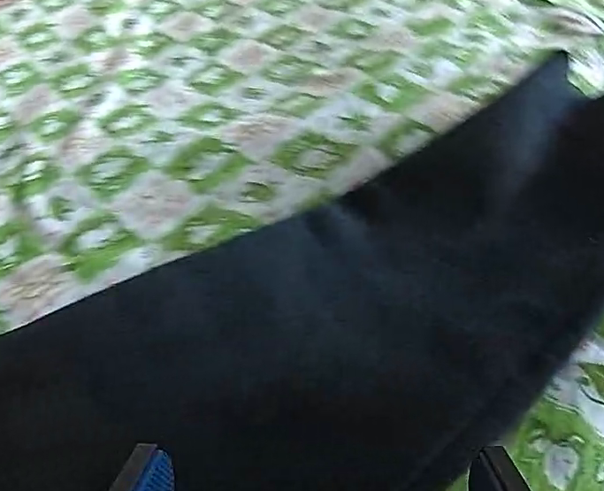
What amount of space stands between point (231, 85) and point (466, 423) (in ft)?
1.047

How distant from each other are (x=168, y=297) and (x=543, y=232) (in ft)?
0.568

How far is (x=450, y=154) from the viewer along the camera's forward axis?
0.891 feet

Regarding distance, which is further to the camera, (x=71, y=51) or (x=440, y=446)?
(x=71, y=51)

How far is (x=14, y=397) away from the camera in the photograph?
189 millimetres

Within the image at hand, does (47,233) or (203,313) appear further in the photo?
(47,233)

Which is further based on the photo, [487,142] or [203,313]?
[487,142]

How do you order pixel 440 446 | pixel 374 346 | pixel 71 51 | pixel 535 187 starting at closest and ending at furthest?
1. pixel 440 446
2. pixel 374 346
3. pixel 535 187
4. pixel 71 51

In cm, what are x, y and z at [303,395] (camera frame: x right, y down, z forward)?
(0.0, 5.4, 19.1)

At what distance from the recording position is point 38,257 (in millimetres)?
271

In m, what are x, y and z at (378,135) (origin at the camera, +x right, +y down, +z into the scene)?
(0.046, -0.067, 0.324)

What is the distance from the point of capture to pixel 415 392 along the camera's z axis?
0.619ft

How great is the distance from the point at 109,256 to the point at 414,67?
0.256 metres

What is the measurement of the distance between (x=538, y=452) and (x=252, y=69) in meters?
0.355

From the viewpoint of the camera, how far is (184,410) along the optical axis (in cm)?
18.9

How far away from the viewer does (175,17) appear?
0.498 m

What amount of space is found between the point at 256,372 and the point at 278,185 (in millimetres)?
130

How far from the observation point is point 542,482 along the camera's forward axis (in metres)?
0.167

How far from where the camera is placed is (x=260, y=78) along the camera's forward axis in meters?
0.414

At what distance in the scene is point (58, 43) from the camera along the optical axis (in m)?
0.459

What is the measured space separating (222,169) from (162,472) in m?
0.233

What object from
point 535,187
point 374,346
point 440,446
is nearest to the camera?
point 440,446

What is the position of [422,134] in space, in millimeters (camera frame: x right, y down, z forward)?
(72, -68, 319)
